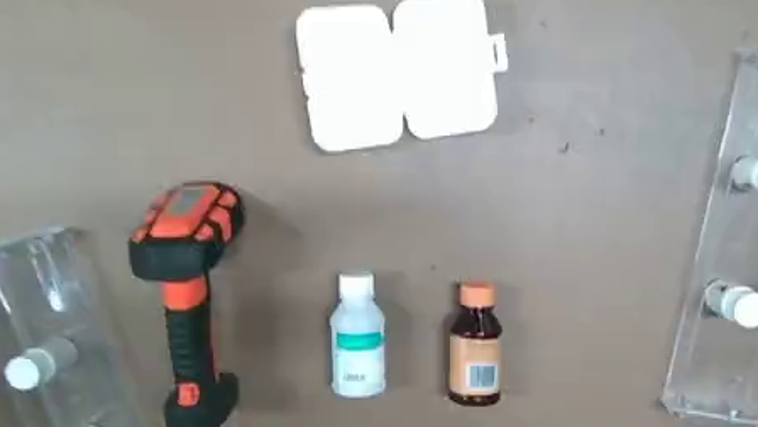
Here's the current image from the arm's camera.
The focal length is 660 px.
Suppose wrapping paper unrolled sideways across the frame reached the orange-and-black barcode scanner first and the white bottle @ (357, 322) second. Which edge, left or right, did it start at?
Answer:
left
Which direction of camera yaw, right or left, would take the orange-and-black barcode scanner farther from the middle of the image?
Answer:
right
